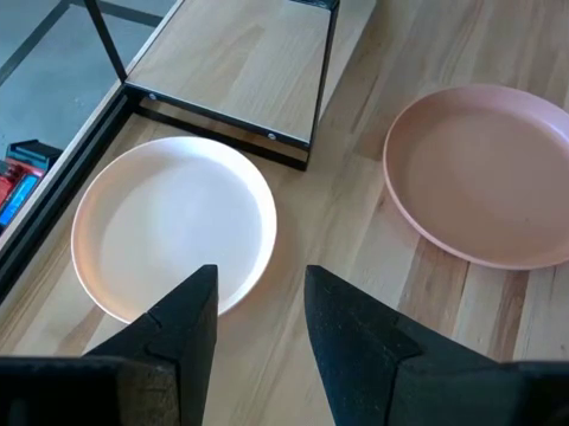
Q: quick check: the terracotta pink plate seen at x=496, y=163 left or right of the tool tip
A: Right
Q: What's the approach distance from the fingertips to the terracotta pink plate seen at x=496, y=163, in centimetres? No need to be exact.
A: About 26 centimetres
